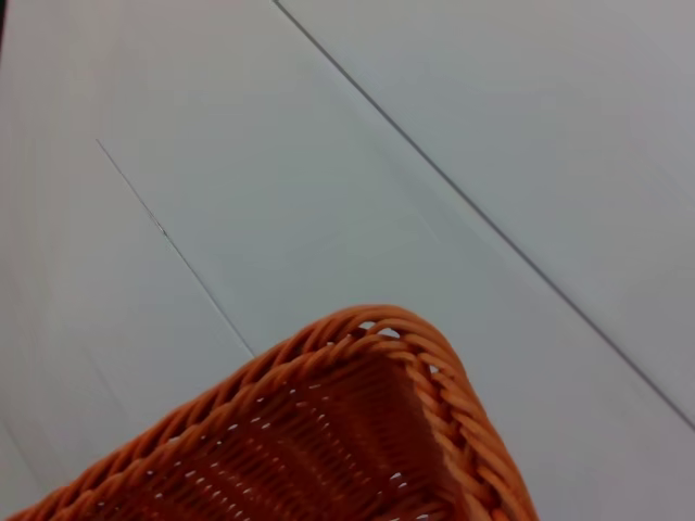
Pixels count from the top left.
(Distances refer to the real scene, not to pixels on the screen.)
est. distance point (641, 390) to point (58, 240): 59.3 cm
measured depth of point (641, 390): 37.5 cm
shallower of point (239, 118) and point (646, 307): point (646, 307)
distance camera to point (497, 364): 41.9 cm
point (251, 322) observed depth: 54.4 cm
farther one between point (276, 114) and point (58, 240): point (58, 240)
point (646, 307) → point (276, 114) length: 30.2 cm
